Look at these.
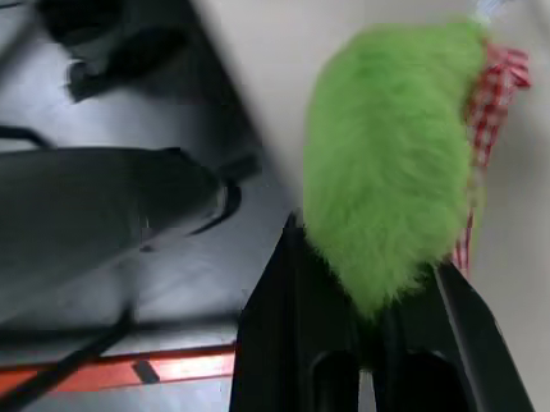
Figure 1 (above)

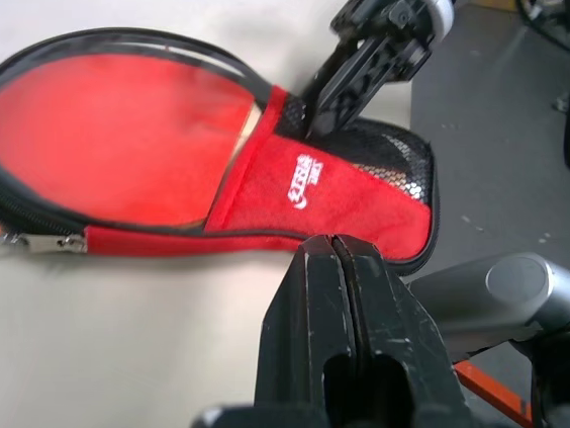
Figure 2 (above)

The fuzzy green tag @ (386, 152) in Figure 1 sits 7 centimeters from the camera.
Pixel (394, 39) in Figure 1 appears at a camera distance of 8 centimeters.
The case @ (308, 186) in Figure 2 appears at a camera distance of 22 centimeters.
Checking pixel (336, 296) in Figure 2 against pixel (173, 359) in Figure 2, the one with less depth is pixel (336, 296) in Figure 2.
